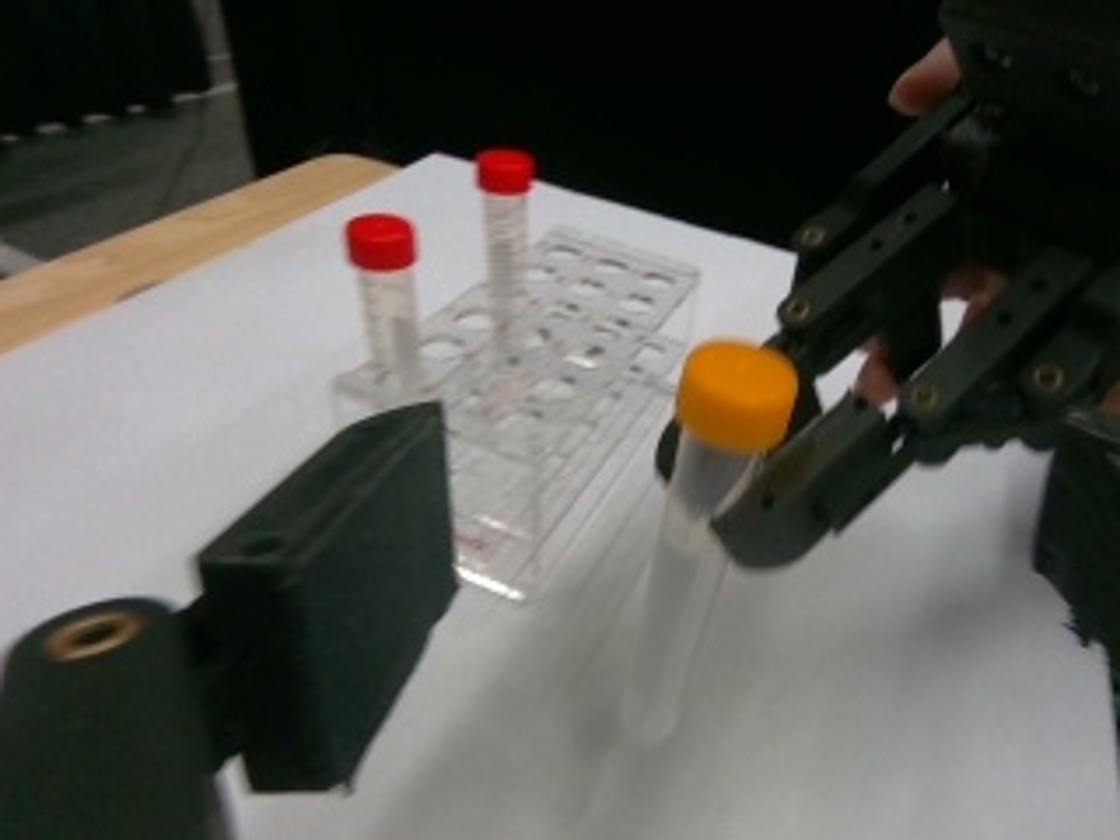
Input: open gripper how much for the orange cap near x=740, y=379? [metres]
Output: approximately 0.019 m
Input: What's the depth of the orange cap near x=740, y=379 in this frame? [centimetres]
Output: approximately 13.4 cm
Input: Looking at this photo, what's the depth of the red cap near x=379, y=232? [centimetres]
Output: approximately 23.0 cm
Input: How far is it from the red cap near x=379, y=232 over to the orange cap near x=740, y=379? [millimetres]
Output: approximately 148 mm
